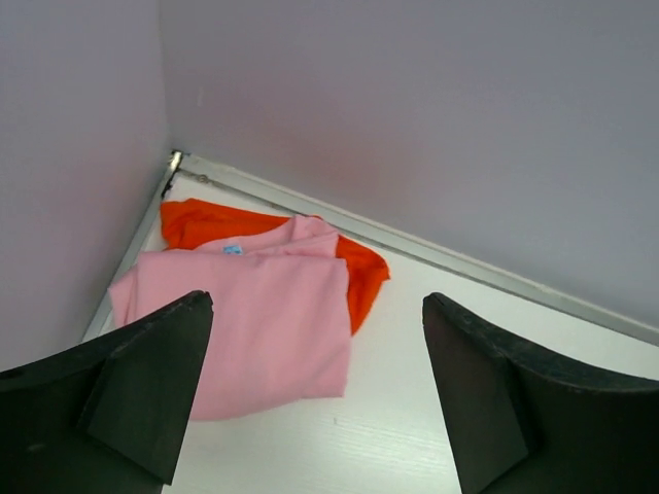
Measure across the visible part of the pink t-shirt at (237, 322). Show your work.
Actual span ≈ 19.6 cm
Endpoints: (217, 240), (259, 409)
Span in the image = √((259 − 217)² + (409 − 240)²) = 174 px
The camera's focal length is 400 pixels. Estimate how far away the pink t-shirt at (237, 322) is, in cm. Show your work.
Distance from the camera = focal length × actual span / span in the image = 400 × 19.6 / 174 = 45.1 cm
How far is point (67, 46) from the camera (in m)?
0.256
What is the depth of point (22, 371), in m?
0.077
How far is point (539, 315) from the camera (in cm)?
63.5
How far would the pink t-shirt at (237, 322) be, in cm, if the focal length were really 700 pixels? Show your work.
Distance from the camera = focal length × actual span / span in the image = 700 × 19.6 / 174 = 78.9 cm
